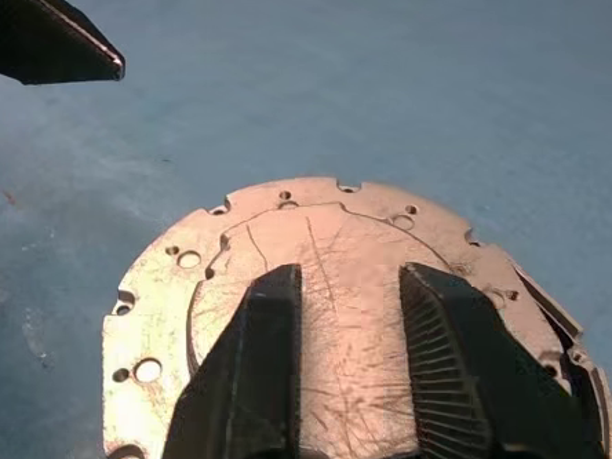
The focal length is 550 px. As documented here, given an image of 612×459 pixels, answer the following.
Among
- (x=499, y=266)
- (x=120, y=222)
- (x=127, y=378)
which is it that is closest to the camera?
(x=127, y=378)

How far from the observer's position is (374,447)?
0.285 ft

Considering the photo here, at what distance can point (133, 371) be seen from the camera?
0.330 feet

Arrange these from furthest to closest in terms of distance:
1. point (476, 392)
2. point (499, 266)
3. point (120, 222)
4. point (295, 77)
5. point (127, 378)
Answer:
point (295, 77), point (120, 222), point (499, 266), point (127, 378), point (476, 392)

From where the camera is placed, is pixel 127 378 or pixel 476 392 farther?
pixel 127 378

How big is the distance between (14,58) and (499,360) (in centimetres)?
14.3

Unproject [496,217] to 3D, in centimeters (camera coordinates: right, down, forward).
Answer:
(8.0, -0.5, 23.0)

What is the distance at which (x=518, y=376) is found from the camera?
2.70 inches

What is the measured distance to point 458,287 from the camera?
90 millimetres

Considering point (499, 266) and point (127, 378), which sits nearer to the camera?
point (127, 378)

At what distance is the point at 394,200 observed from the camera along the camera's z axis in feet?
0.439

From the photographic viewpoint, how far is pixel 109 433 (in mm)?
92

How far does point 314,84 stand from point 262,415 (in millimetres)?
266

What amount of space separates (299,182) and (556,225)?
0.139 m

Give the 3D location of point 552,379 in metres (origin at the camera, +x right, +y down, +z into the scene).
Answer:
(0.032, 0.019, 0.071)

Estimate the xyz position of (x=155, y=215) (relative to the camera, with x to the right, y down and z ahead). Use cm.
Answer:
(-6.4, -0.6, 22.8)

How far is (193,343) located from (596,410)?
9.7cm

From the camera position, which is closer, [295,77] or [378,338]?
[378,338]

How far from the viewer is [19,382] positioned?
16.5 centimetres

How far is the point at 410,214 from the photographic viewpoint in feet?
0.427

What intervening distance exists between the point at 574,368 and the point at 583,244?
9.6 cm

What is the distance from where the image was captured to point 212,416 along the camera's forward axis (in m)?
0.064

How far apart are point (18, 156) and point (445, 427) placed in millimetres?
252
